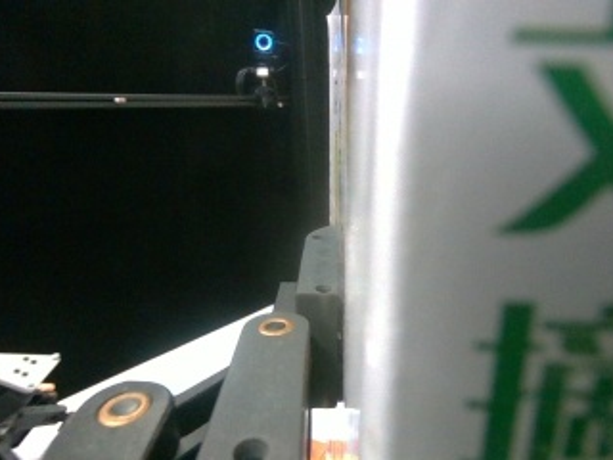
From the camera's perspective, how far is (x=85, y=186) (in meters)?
1.215

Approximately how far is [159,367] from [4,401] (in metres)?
0.222

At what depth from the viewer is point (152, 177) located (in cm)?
134.3

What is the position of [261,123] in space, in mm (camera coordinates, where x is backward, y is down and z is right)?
(-1603, -404, -168)

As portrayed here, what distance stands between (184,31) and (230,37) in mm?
166

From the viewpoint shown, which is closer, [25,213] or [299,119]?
[25,213]

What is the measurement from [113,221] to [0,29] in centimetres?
53.3

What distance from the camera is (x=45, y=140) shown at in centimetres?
113.4

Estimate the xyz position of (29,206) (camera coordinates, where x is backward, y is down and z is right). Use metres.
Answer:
(-1.128, -0.062, -0.713)

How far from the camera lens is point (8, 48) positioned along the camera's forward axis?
1.066 m

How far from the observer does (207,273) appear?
1531 millimetres

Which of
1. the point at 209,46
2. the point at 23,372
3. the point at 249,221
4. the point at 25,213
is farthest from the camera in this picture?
the point at 249,221

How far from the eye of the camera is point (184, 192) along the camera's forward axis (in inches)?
56.20

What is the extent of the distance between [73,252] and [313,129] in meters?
0.909

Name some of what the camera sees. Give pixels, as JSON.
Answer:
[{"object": "white cover", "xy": [566, 238]}]

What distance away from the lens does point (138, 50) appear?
4.176 feet

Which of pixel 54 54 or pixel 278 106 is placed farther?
pixel 278 106

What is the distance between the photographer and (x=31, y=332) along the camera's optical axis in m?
1.164
